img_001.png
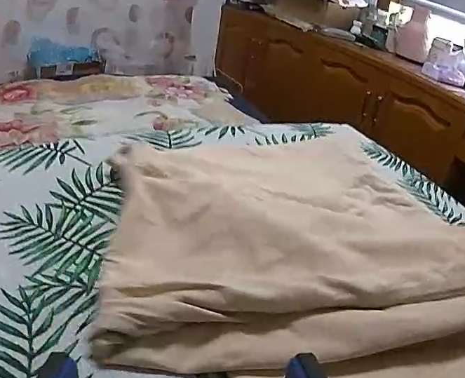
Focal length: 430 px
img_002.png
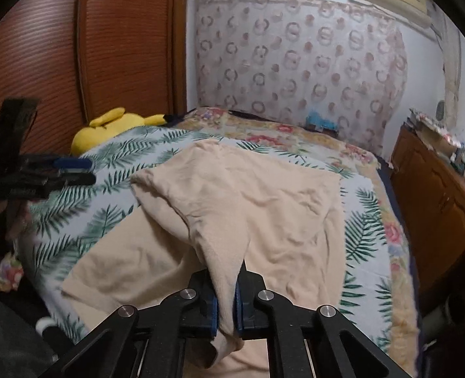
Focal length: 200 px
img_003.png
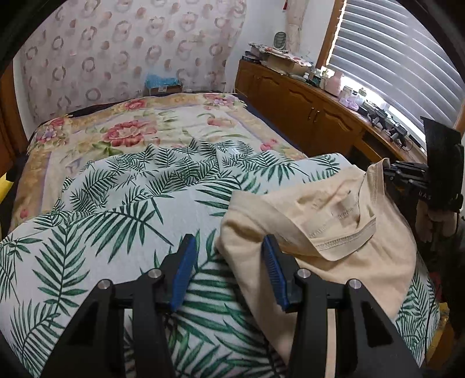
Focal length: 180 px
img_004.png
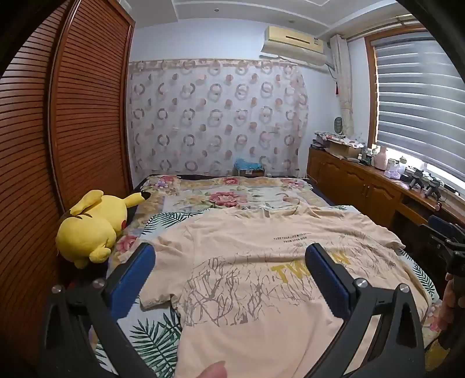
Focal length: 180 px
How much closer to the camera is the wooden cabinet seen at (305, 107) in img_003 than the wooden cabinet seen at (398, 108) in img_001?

0.8 feet

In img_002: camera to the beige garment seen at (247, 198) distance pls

1.0 feet

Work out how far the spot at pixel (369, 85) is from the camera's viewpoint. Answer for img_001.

5.2 feet

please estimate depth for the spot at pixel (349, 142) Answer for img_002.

6.0 feet

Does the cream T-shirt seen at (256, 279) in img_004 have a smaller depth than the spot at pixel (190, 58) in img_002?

yes

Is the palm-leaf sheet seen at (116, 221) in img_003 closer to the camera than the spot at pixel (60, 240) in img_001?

yes

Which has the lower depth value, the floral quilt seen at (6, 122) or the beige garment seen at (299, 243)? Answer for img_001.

the beige garment

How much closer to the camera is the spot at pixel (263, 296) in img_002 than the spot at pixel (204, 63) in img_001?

7.6 feet

